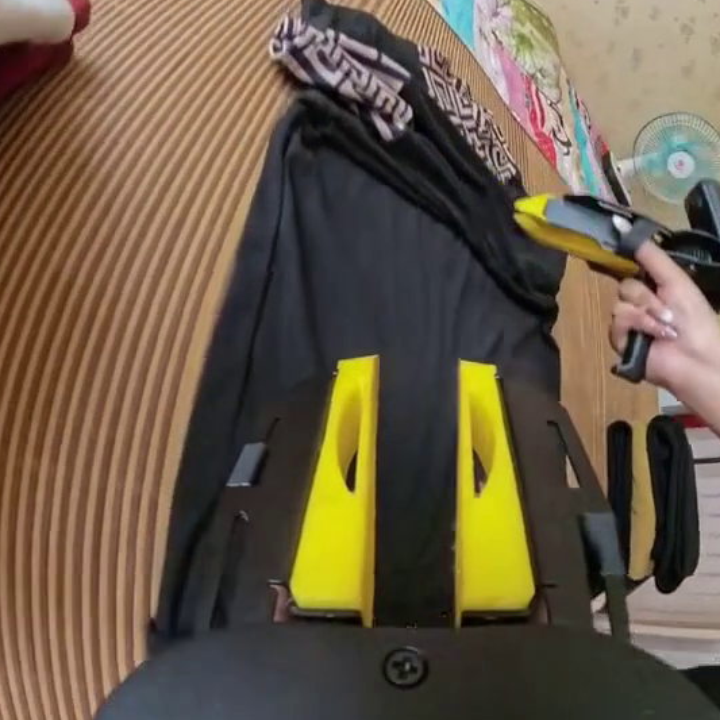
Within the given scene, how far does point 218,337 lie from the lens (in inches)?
7.76

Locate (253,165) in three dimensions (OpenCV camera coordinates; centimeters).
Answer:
(-7.2, -12.5, 22.7)

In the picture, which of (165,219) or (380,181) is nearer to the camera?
(165,219)

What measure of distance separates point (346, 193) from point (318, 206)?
0.032m

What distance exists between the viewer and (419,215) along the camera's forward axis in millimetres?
313

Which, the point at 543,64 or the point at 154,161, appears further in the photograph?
the point at 543,64

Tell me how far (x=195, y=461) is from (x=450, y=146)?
0.361 metres

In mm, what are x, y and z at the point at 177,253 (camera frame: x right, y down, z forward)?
(-98, -56, 190)

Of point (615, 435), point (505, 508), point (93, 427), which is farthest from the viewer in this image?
point (615, 435)

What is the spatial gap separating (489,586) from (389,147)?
12.81 inches

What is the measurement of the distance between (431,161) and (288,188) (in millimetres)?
153

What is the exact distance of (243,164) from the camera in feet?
0.732

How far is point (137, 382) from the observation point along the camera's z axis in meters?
0.166

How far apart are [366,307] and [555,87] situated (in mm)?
1021

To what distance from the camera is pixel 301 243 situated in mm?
241

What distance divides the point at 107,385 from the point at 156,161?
124 millimetres

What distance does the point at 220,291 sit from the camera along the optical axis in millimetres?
203

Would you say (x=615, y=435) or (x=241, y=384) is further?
(x=615, y=435)

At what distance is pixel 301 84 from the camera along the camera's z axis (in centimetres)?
26.3

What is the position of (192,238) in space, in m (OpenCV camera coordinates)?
(-0.093, -0.066, 0.196)

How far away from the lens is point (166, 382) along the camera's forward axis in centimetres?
17.5

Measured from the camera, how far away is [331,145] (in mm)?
266

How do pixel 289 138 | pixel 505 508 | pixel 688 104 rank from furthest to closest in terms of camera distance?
1. pixel 688 104
2. pixel 289 138
3. pixel 505 508
